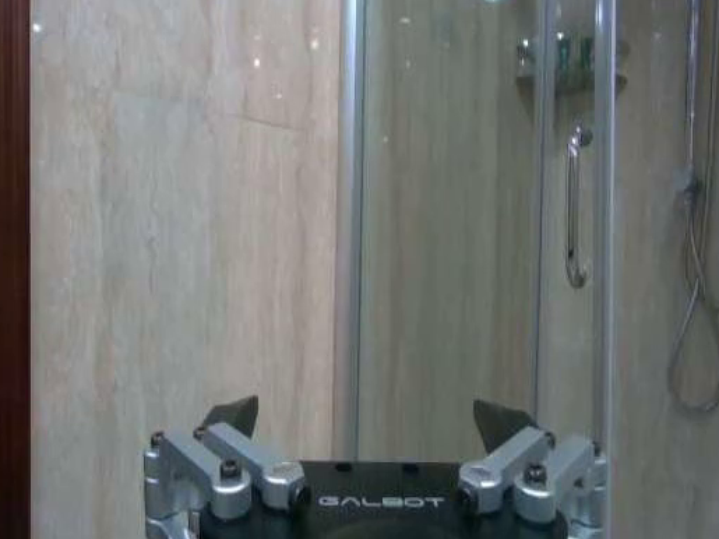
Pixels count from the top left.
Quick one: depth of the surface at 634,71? 50.6 inches
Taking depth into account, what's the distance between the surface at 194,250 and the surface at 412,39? 18.2 inches
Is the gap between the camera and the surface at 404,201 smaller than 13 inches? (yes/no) No
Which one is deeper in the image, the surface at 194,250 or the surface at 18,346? The surface at 194,250
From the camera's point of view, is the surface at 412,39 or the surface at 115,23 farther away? The surface at 412,39
